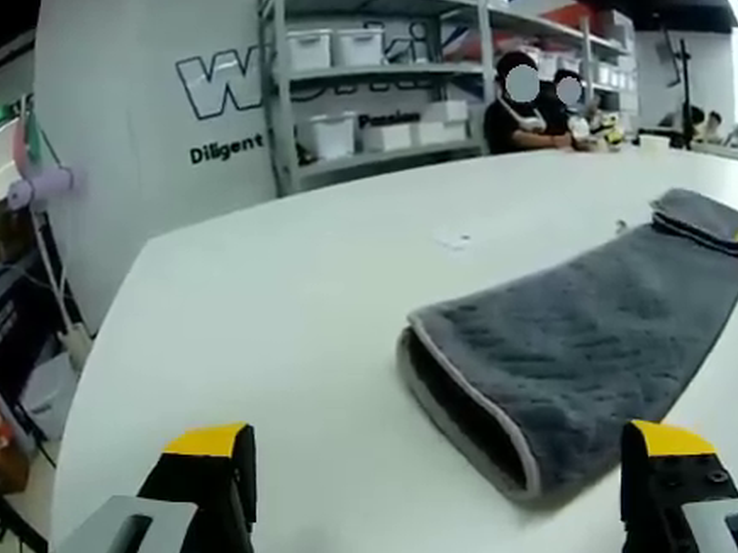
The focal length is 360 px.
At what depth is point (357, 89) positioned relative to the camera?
2.56 m

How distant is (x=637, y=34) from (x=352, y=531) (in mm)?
6865

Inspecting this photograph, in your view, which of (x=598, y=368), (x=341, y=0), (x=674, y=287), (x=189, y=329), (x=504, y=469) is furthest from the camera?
(x=341, y=0)

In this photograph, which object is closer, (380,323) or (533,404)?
(533,404)

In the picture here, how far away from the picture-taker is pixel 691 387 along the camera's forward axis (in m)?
0.15

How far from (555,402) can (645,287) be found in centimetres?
18.6

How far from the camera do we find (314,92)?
2.42 m

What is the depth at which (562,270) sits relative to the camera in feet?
0.94

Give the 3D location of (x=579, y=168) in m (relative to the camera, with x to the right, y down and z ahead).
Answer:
(0.579, -0.308, 0.852)

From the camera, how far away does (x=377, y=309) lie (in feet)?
1.05

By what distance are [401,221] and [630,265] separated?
0.36 metres

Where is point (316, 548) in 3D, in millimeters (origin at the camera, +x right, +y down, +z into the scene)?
(-30, 122, 128)

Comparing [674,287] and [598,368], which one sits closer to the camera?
[598,368]

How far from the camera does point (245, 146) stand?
91.92 inches

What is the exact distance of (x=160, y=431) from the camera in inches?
8.18

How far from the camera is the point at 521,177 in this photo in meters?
0.79

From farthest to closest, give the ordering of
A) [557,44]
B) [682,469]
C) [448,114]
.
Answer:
[557,44] → [448,114] → [682,469]

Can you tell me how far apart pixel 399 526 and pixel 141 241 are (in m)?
2.61

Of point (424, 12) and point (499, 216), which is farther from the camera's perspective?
point (424, 12)

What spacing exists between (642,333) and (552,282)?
3.55 inches

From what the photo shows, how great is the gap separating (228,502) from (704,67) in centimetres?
681.8

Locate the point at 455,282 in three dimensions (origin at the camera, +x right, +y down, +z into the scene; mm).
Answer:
(84, 6, 343)

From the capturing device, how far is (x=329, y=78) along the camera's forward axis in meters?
2.43
